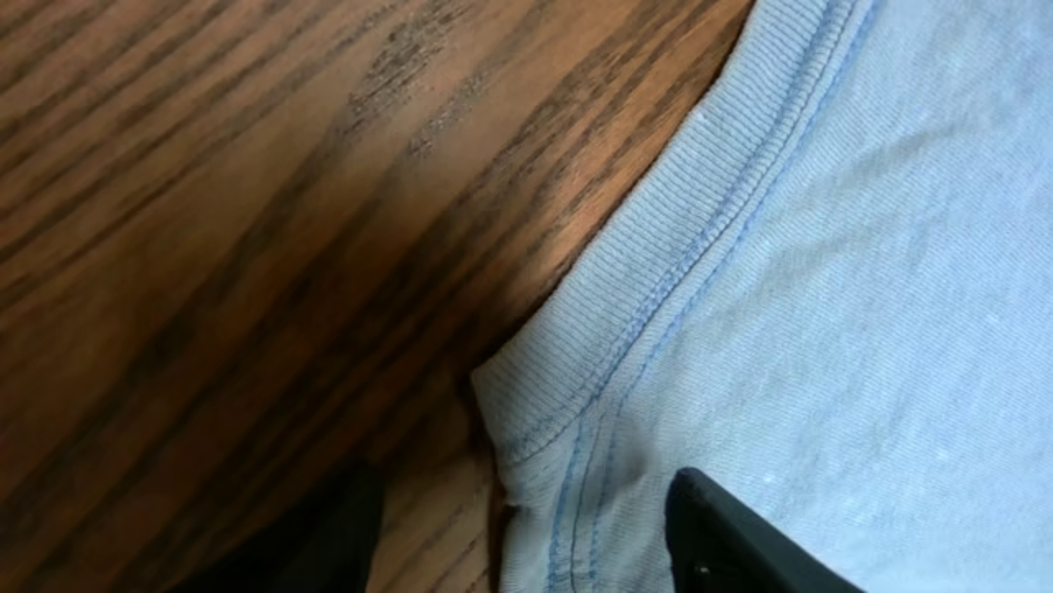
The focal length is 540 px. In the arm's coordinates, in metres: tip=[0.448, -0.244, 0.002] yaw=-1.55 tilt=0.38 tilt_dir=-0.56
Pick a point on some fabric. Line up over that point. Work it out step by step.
Fabric: at (787, 338)
Where the gripper would land: (513, 464)
Offset right in the picture ≈ 0.059 m
Offset up in the picture ≈ 0.023 m
Picture right, in the arm's axes = (cos(yaw), sin(yaw)) = (cos(-1.55), sin(-1.55)) = (0.021, -1.000)
Picture up, in the arm's axes = (-sin(yaw), cos(yaw)) = (1.000, 0.021)
Move = offset right × picture right + offset up × picture up = 0.059 × (0.021, -1.000) + 0.023 × (1.000, 0.021) = (0.024, -0.059) m
New position = tip + move = (0.448, -0.244) + (0.024, -0.059) = (0.472, -0.303) m
Length of the move = √(0.024² + (-0.059)²) = 0.064 m
Lined up already (within 0.02 m)? 0.064 ≥ 0.02, so no
